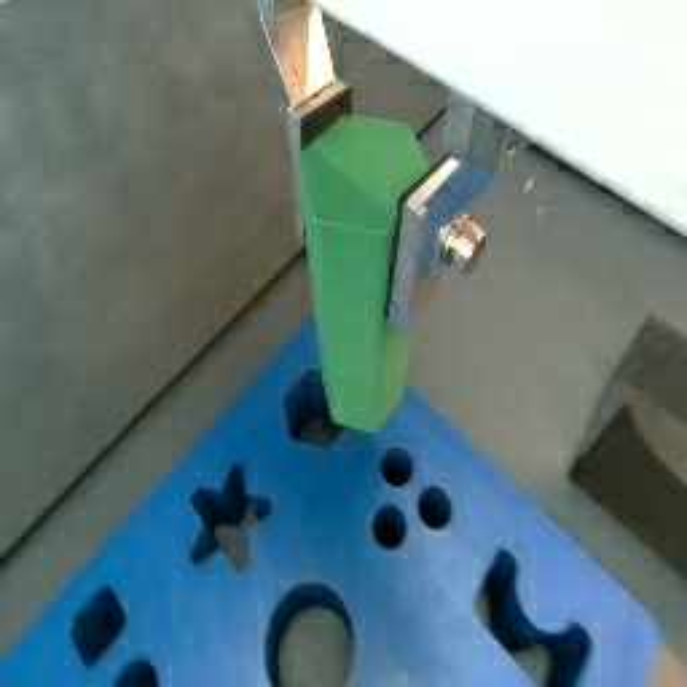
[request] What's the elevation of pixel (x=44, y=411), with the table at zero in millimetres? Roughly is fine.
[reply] 38 mm.
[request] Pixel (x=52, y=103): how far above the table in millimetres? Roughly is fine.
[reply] 127 mm.
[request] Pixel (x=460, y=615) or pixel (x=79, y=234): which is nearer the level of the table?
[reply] Pixel (x=460, y=615).
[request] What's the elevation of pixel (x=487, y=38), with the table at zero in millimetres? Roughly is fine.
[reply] 237 mm.
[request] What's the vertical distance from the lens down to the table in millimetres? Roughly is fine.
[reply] 273 mm.
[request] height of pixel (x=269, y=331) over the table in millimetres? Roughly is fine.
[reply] 0 mm.
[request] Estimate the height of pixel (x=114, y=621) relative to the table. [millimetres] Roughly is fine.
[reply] 25 mm.
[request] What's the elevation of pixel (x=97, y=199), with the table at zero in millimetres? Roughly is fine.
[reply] 89 mm.
